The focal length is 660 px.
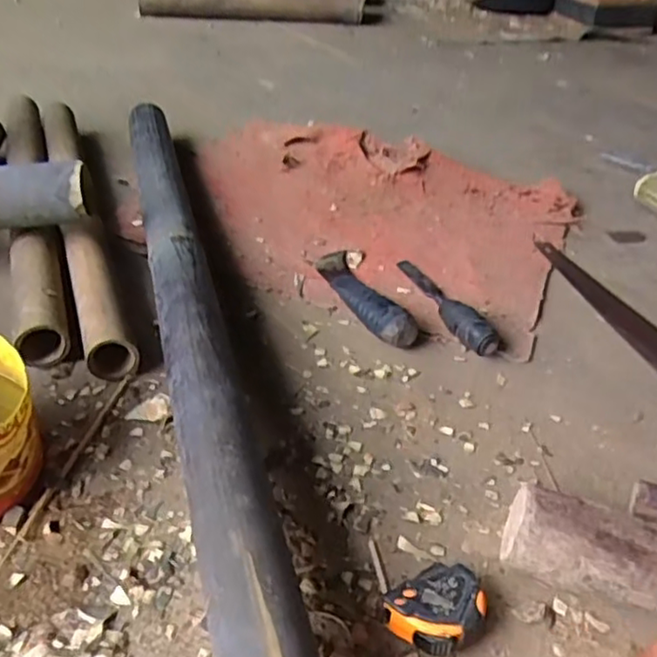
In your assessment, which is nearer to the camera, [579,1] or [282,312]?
[282,312]

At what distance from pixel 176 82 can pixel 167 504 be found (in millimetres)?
1099

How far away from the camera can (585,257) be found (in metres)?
0.915

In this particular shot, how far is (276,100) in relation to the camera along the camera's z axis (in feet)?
4.560

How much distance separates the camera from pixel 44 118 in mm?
1031

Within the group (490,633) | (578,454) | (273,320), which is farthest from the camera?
(273,320)

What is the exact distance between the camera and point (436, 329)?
76.4cm

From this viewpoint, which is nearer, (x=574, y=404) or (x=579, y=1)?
(x=574, y=404)

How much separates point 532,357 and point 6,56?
1340 millimetres

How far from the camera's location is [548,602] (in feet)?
1.718

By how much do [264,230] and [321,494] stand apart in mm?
437

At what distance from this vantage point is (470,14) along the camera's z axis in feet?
6.490

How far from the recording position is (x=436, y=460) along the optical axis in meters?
0.624

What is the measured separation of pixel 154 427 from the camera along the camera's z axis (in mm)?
625

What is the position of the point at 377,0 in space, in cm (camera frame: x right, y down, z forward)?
(15.1, -100.6, 203.7)

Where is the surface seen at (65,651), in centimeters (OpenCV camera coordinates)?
(-18.2, 22.4, 46.0)

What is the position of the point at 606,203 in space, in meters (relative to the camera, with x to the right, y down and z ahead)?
(0.429, -0.193, 1.027)

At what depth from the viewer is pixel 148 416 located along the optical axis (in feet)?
2.077

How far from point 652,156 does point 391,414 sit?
88.0 centimetres

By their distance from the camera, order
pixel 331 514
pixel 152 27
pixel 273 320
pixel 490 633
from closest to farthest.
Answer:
pixel 490 633, pixel 331 514, pixel 273 320, pixel 152 27

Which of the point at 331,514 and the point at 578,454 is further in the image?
the point at 578,454

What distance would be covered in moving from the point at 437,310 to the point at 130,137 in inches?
22.56

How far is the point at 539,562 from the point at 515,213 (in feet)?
1.997
